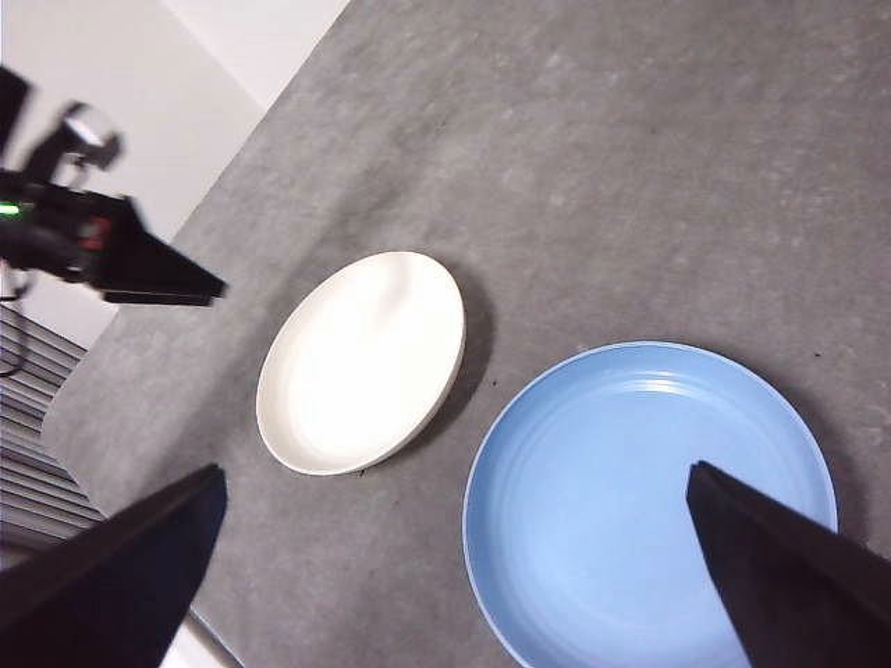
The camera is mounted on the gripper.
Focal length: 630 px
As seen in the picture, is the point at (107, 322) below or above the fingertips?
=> above
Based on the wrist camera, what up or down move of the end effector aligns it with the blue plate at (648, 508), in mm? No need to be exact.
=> 150 mm down
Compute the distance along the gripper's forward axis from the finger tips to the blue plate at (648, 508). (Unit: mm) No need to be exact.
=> 192 mm
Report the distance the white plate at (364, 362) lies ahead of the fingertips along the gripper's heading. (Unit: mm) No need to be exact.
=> 378 mm
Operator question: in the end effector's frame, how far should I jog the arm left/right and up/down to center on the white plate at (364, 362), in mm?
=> 78 mm to the left, 143 mm down
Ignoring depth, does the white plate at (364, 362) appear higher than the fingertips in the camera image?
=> yes
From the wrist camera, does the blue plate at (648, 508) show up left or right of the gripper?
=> right
